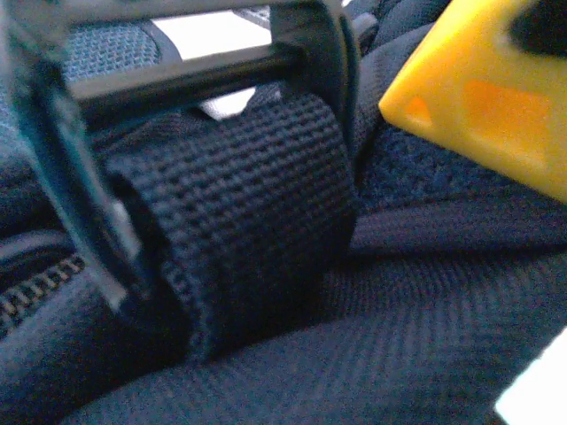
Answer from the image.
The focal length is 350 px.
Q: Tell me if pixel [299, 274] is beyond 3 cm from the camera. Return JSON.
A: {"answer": true}
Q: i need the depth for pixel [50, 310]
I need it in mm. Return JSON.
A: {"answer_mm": 63}
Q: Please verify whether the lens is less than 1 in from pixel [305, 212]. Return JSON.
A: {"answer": false}
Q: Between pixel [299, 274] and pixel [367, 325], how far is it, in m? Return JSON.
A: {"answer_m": 0.016}
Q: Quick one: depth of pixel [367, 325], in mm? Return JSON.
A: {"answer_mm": 64}
